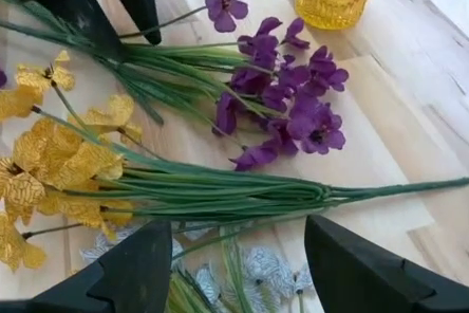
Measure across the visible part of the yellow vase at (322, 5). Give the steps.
Physical size ≈ 6.0 cm
Opposite edges: (296, 5), (364, 5)
Size in pixels = 364 - 296 = 68 px
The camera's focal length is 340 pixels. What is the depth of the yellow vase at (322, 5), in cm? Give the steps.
Distance = focal length · physical size / size in pixels = 340 · 6.0 / 68 = 30.0 cm
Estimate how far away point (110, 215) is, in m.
0.18
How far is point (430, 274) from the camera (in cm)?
6.7
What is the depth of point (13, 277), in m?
0.20
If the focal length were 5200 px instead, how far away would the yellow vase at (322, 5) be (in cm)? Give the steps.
Distance = focal length · physical size / size in pixels = 5200 · 6.0 / 68 = 458.8 cm
